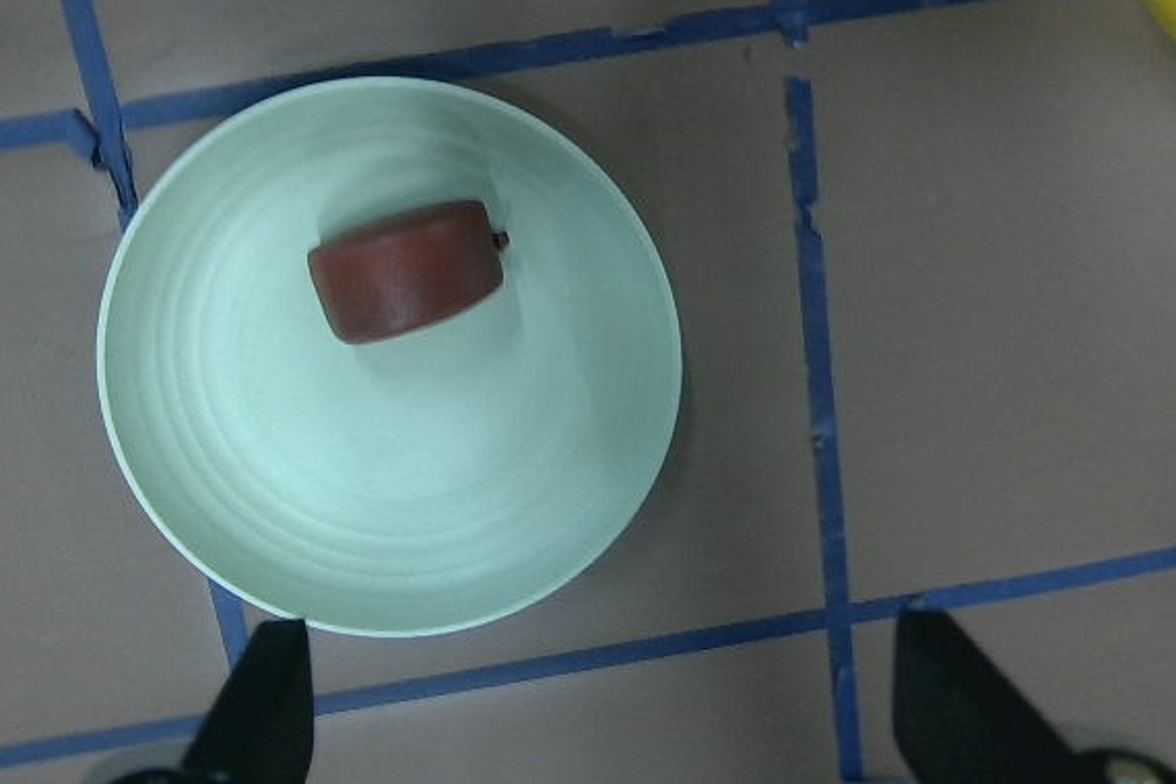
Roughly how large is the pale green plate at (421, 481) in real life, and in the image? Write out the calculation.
Actual size ≈ 19.8 cm
Edges: (98, 356), (679, 356)
Size in pixels = 679 − 98 = 581 px
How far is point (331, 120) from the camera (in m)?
0.315
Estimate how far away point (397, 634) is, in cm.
35.0
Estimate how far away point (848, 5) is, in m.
0.331
